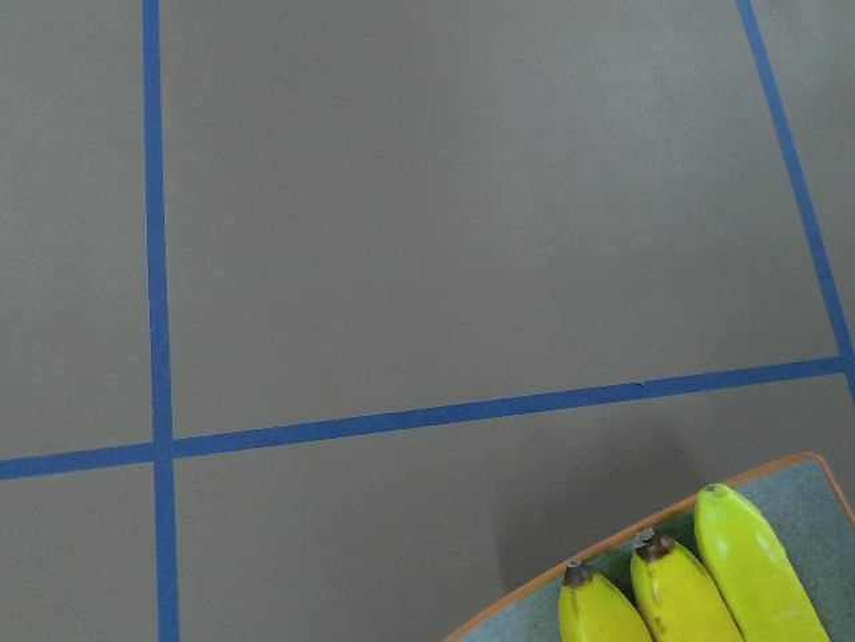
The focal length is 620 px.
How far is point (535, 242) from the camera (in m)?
0.378
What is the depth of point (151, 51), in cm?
38.8
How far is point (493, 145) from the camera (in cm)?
39.1
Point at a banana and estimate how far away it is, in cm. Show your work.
Pixel: (743, 554)
Edges: (719, 589), (785, 554)
Apparent span = sqrt((785 - 719)**2 + (589 - 554)**2) = 75 px
True span ~ 3.3 cm
Depth = focal length * true span / apparent span = 620 * 3.3 / 75 = 27.3 cm
